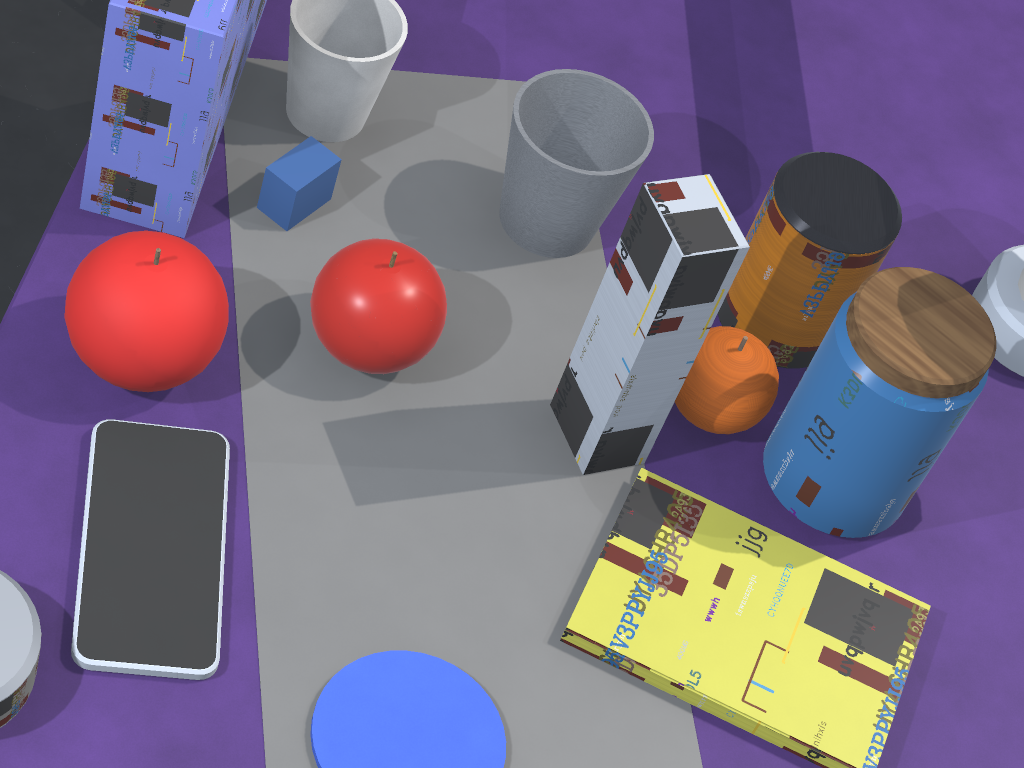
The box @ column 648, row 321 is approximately six centimetres in width.
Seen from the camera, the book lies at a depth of one hundred eighteen centimetres.
